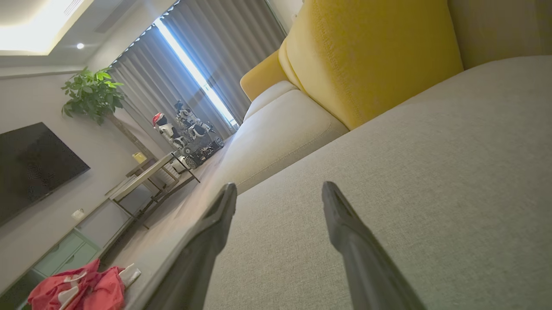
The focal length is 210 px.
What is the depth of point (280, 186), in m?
0.423
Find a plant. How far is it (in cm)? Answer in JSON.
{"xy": [96, 98], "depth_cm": 287.9}
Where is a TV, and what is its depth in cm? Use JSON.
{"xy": [41, 164], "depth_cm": 212.7}
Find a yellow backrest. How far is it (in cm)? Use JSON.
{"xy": [368, 50], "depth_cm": 49.3}
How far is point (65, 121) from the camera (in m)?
2.642
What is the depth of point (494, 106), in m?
0.260
